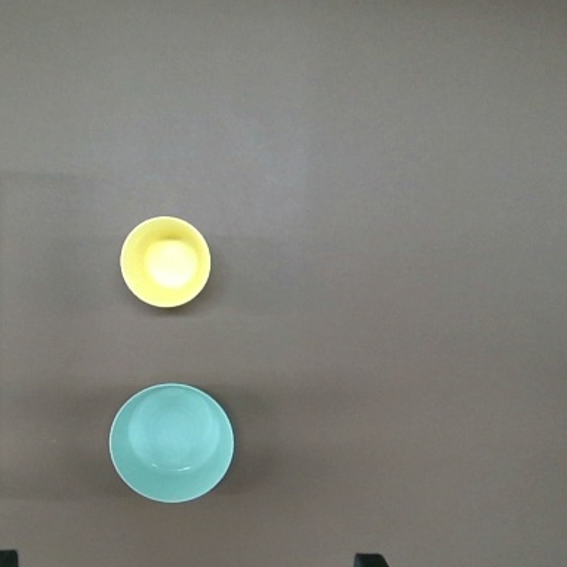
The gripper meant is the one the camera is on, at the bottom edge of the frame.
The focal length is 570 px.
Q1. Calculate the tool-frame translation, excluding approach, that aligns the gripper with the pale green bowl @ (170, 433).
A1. left 4.8 centimeters, then down 6.4 centimeters

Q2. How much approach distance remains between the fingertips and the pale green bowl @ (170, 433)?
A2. 42.5 centimeters

